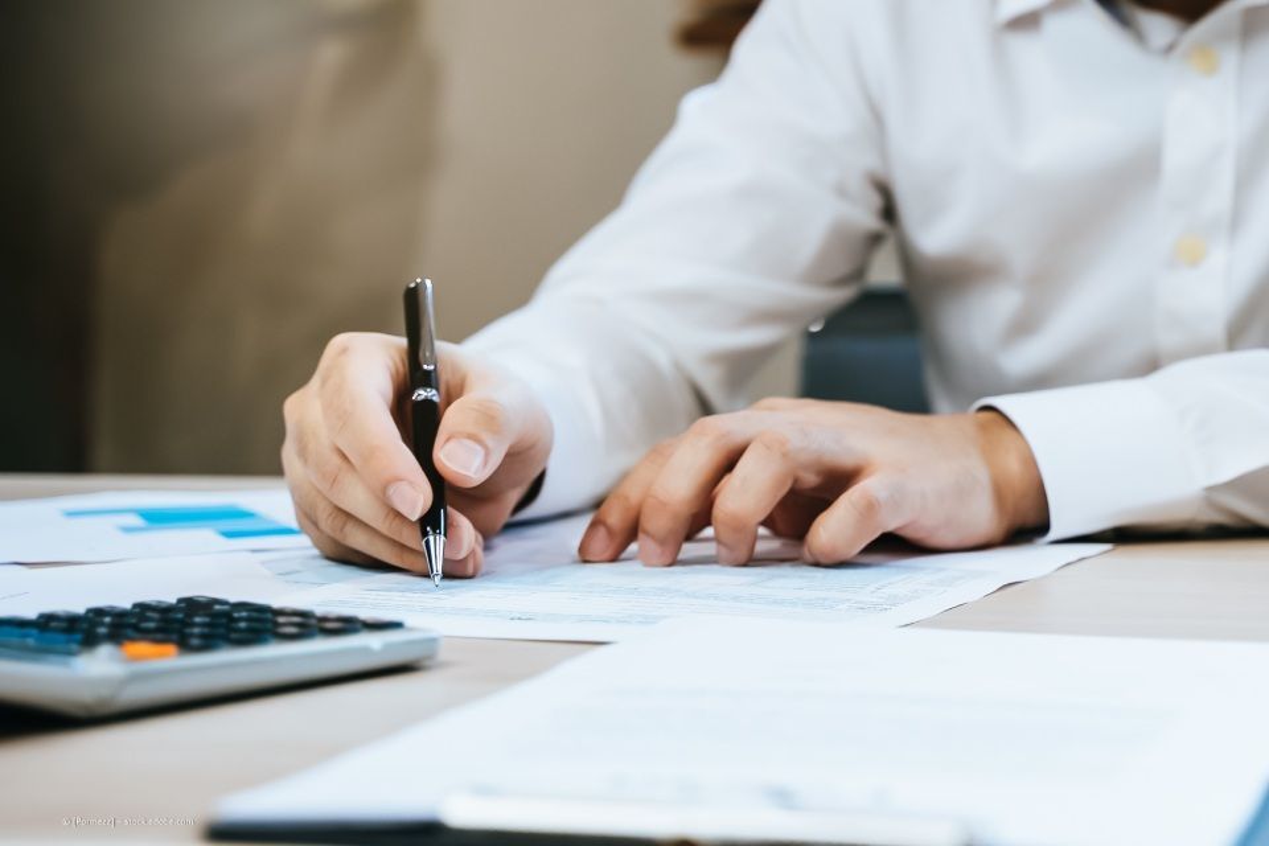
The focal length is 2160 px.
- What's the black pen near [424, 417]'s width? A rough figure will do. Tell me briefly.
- roughly 0.01 meters
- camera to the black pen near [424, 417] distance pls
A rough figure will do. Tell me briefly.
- Approximately 0.88 meters.
